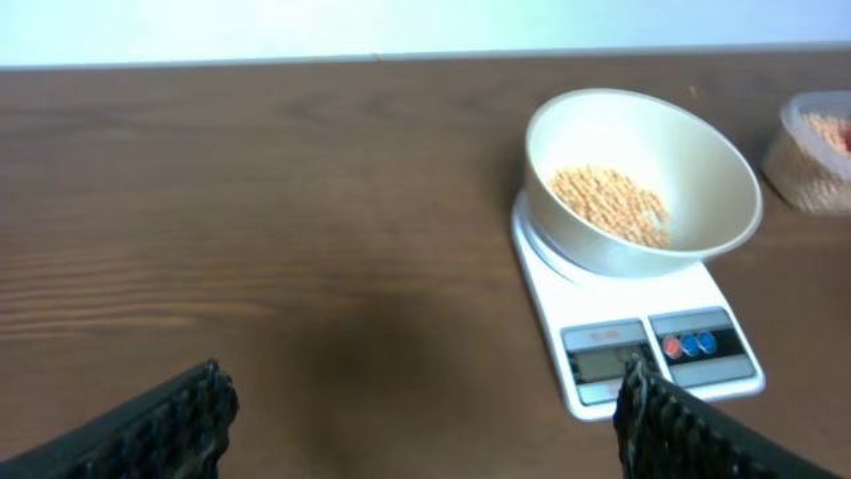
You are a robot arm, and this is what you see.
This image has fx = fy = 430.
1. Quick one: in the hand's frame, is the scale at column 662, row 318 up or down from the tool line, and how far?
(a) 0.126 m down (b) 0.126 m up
a
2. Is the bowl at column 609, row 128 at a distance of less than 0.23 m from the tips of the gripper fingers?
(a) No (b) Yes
a
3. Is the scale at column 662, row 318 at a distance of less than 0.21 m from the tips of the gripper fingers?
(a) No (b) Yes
a
